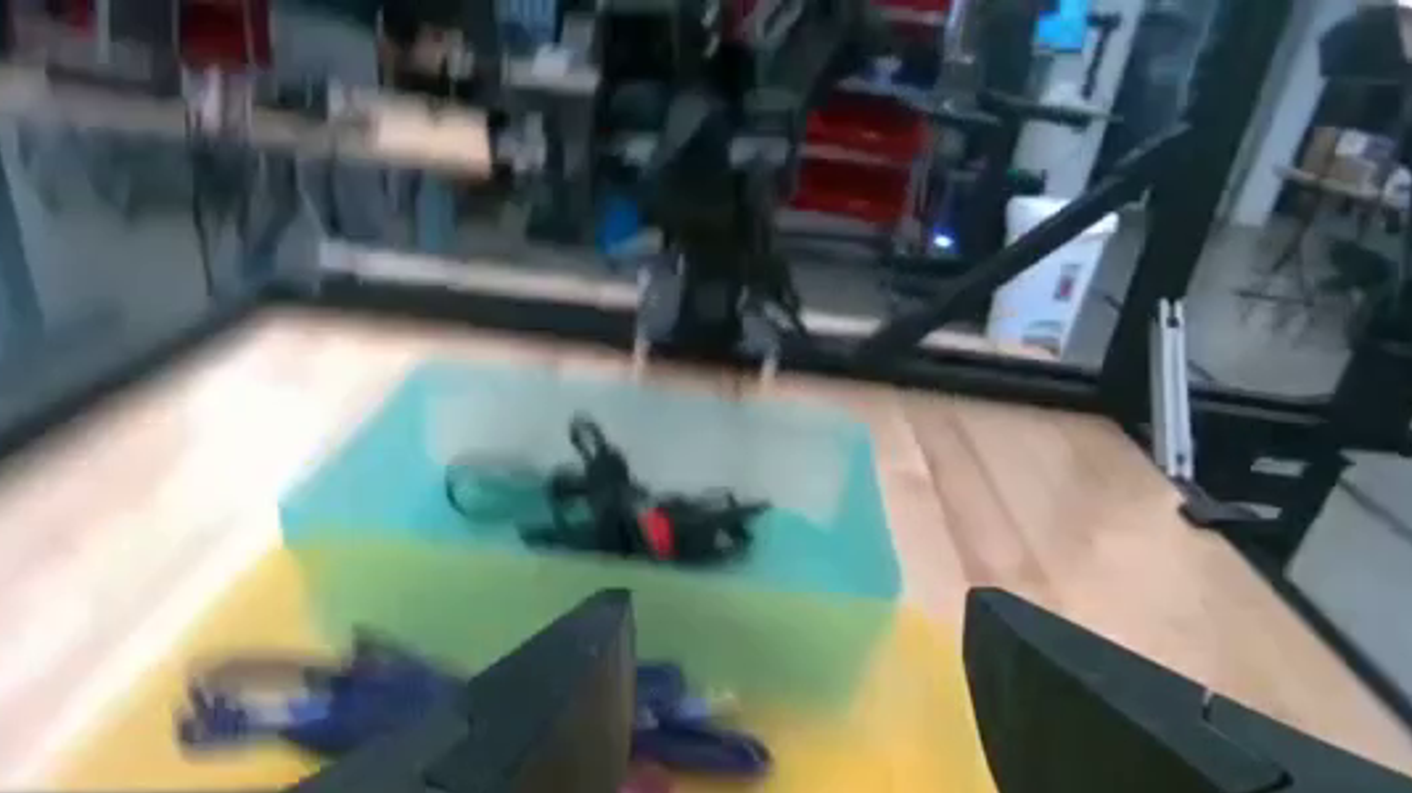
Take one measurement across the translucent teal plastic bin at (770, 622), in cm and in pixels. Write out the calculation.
True size ≈ 25.2 cm
Edges: (288, 494), (895, 560)
Apparent size = √((895 - 288)² + (560 - 494)²) = 611 px
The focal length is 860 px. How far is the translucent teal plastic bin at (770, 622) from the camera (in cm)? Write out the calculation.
Depth = focal length × true size / apparent size = 860 × 25.2 / 611 = 35.5 cm
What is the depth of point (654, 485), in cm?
52.3
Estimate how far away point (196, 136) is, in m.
1.866
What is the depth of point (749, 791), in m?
0.328
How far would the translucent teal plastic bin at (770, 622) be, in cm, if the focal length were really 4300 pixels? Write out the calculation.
Depth = focal length × true size / apparent size = 4300 × 25.2 / 611 = 177.3 cm
